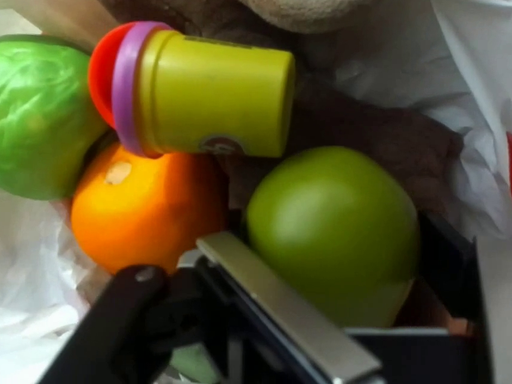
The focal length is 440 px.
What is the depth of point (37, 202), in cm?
23.0
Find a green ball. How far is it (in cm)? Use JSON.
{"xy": [24, 125], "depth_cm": 18.5}
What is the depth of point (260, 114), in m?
0.14
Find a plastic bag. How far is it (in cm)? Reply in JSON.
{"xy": [491, 45], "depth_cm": 14.9}
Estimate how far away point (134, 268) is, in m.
0.11
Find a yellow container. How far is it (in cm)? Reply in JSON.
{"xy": [213, 90], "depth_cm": 13.7}
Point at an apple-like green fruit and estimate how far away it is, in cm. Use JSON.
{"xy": [332, 223], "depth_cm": 13.3}
